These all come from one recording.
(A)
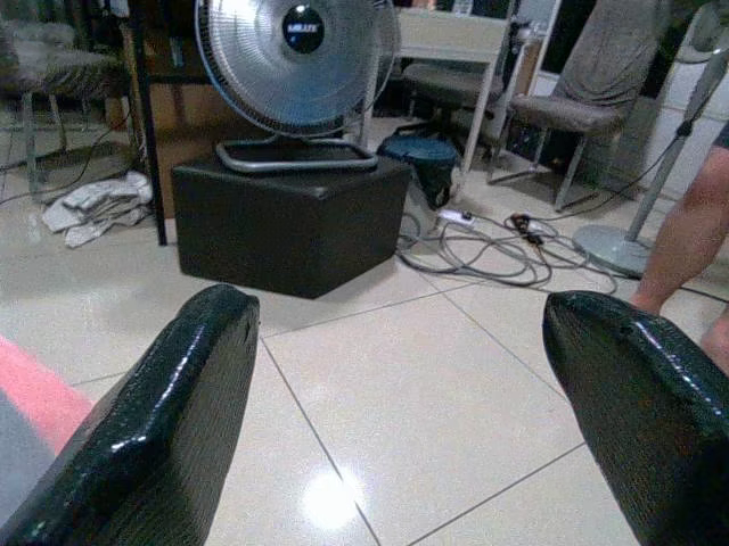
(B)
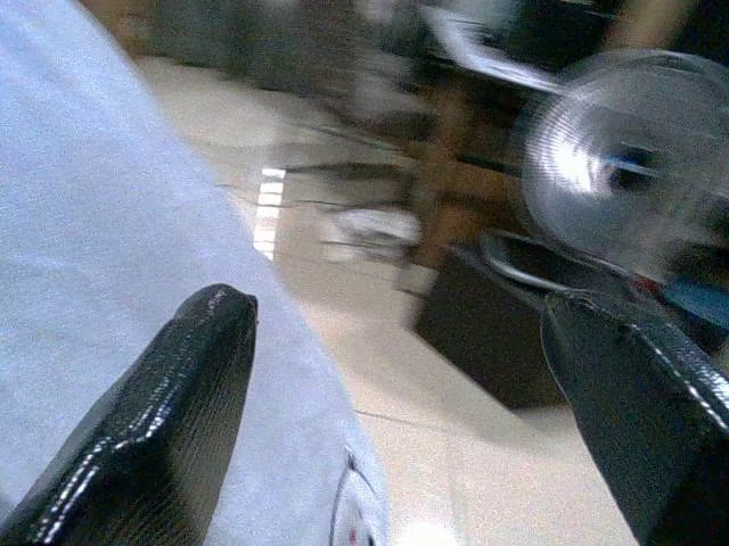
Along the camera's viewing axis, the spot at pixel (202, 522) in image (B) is 2.8in out.
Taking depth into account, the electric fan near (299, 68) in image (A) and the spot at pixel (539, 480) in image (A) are 36.6in apart.
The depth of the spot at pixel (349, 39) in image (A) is 38.9in.
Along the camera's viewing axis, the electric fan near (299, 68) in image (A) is 38.8in out.
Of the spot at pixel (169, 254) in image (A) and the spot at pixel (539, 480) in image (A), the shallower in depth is the spot at pixel (539, 480) in image (A).
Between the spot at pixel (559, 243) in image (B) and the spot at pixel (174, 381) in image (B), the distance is 39.8in.
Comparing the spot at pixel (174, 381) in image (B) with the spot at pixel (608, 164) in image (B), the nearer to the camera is the spot at pixel (174, 381) in image (B).
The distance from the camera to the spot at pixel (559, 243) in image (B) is 38.3in.
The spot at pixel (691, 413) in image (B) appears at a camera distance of 2.4in.
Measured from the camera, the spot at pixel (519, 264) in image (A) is 54.2in away.
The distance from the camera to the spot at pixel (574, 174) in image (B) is 36.5in.
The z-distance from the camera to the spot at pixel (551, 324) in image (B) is 3.9in.
